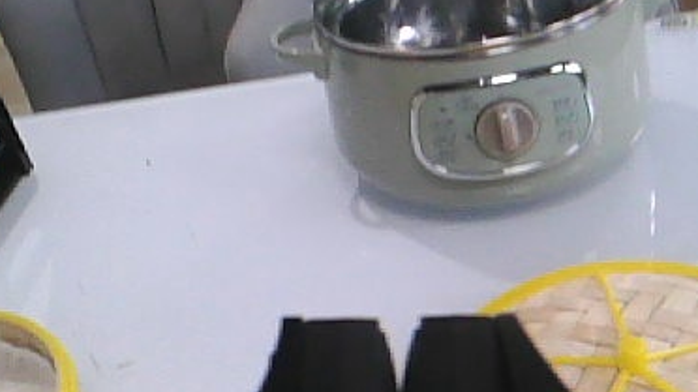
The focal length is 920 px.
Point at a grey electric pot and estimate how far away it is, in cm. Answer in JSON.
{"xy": [477, 59], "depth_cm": 58.4}
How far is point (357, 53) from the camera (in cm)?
61.9
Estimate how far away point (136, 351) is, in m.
0.606
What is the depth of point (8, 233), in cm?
75.9
